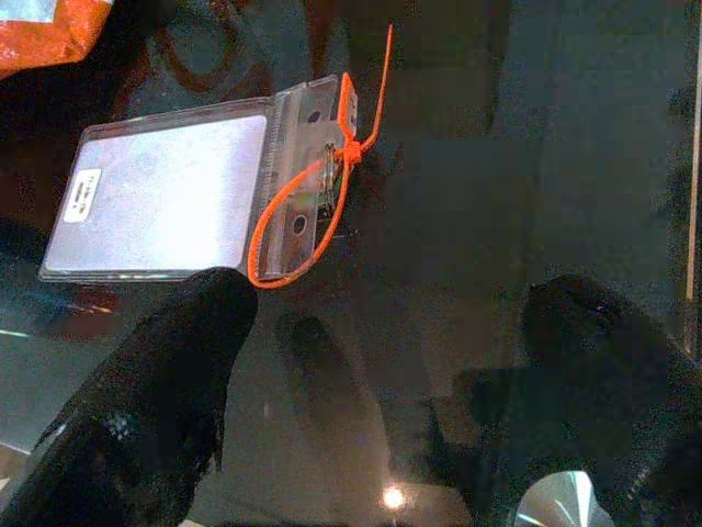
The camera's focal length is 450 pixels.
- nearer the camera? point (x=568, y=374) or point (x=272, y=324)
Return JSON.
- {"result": "point (x=568, y=374)"}
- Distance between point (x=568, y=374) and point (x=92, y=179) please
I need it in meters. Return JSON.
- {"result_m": 0.167}
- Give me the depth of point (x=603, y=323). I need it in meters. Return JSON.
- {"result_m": 0.076}
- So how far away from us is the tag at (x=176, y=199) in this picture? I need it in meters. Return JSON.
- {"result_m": 0.147}
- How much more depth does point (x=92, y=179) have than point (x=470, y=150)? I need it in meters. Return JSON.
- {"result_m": 0.036}
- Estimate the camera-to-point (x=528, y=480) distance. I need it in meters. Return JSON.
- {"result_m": 0.097}
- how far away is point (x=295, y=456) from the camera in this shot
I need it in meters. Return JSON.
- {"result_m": 0.117}
